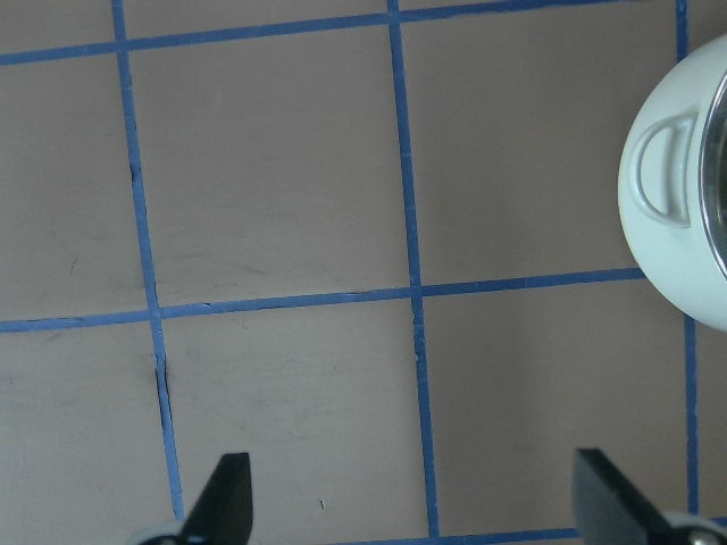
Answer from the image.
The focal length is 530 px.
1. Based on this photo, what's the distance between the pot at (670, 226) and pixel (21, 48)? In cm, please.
approx 54.8 cm
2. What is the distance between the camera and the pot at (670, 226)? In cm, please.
Depth: 34.3 cm.
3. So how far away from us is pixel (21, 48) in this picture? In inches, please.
About 18.3 in.
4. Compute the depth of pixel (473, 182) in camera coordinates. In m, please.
Roughly 0.461 m.
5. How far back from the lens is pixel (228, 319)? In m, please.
0.480 m from the camera.
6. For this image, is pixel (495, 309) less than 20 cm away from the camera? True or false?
False.
